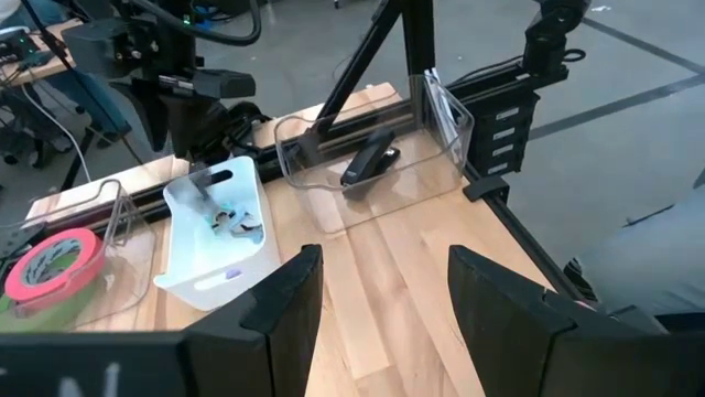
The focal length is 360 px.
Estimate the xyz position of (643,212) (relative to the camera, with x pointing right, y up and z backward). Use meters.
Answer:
(1.136, -0.041, -1.389)

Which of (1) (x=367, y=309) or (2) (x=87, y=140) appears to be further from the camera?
(2) (x=87, y=140)

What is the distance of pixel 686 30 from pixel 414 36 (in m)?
2.711

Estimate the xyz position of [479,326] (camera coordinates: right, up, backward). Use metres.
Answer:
(0.030, -0.030, -0.085)

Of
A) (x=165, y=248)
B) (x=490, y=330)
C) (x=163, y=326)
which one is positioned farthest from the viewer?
(x=165, y=248)

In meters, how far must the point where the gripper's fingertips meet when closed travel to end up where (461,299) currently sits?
0.024

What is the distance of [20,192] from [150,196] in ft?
8.118

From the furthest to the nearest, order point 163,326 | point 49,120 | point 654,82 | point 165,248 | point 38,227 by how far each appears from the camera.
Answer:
point 49,120, point 654,82, point 38,227, point 165,248, point 163,326

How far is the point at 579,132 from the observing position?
69.22 inches

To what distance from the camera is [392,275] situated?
446mm

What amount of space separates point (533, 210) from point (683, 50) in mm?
1594

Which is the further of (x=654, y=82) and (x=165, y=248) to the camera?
(x=654, y=82)

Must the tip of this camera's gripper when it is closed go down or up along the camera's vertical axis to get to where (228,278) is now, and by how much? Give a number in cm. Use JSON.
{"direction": "down", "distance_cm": 7.2}

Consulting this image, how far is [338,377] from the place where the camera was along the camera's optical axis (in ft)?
1.233

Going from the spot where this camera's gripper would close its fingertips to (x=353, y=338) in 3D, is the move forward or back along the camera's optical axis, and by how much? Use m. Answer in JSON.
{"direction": "forward", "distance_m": 0.292}

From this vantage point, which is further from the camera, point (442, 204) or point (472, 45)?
point (472, 45)

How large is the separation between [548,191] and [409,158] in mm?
1220

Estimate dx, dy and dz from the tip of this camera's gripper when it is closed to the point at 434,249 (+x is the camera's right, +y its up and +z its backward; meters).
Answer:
(0.092, -0.043, -0.350)

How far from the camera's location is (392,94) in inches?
25.79

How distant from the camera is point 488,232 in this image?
46.3 centimetres

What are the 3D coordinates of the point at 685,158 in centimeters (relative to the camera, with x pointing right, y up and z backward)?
(143.5, 18.9, -153.3)

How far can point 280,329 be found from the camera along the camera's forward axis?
0.208 ft

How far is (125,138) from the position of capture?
7.676 feet

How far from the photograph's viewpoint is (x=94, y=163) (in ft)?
7.520

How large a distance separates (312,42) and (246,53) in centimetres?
61.2

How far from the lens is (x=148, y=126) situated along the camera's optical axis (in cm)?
38.3

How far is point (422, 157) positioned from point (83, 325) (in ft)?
1.797
